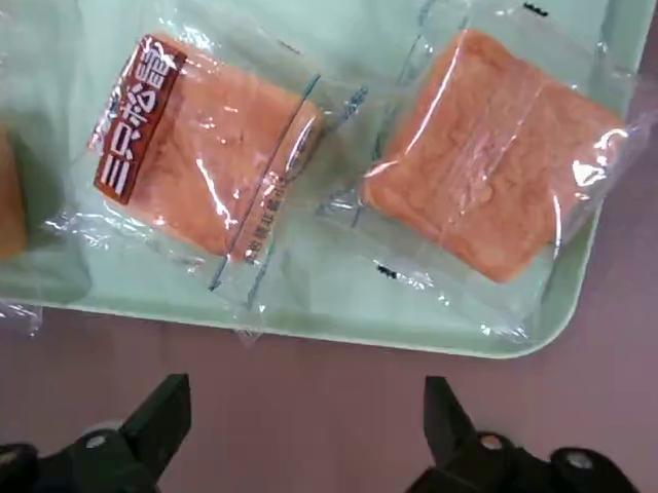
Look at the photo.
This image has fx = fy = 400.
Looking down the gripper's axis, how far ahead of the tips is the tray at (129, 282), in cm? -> Looks like 6.4 cm.
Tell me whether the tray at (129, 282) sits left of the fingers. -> yes
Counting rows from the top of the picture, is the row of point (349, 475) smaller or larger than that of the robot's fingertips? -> The row number is larger for point (349, 475).
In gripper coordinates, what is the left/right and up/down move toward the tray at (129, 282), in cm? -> You'd move 10.4 cm to the left and 2.6 cm up.
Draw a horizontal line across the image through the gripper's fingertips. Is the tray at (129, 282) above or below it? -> The tray at (129, 282) appears above the gripper's fingertips in the image.
